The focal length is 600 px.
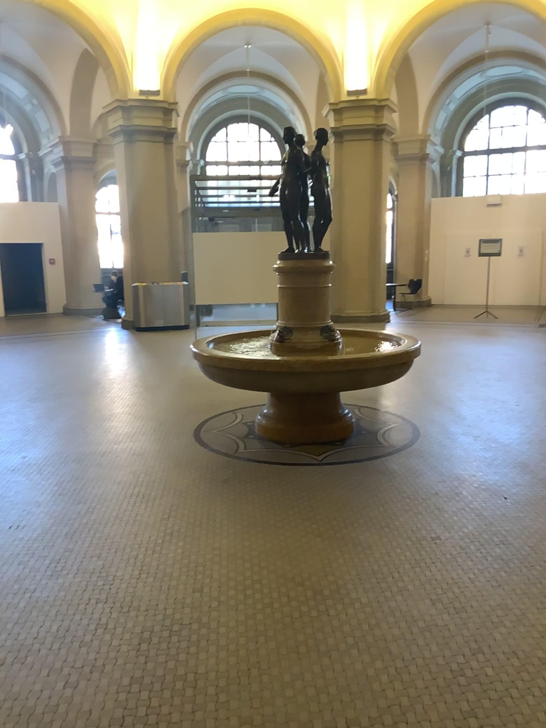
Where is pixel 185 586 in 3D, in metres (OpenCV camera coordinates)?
(-0.41, 1.08, 2.82)

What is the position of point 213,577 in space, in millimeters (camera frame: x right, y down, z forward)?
(-281, 1062, 2895)

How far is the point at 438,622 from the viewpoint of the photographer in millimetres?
2506

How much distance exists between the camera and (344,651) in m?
2.34

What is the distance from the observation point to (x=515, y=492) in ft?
12.5

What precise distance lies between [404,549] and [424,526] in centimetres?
31

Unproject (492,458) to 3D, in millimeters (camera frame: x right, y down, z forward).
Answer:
(1608, 744, 4406)

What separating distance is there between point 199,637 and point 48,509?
166cm

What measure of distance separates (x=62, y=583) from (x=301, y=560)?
116 cm

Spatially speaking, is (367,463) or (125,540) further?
(367,463)

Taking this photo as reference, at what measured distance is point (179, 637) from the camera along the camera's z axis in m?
2.44

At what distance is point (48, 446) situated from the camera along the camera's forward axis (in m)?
4.83

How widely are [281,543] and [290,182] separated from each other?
9.73 feet

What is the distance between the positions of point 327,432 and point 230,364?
1043 mm

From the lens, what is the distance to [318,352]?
182 inches

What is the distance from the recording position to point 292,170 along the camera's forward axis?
492 centimetres

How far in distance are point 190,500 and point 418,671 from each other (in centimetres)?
192

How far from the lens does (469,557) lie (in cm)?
303

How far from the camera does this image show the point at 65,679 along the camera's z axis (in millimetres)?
2213
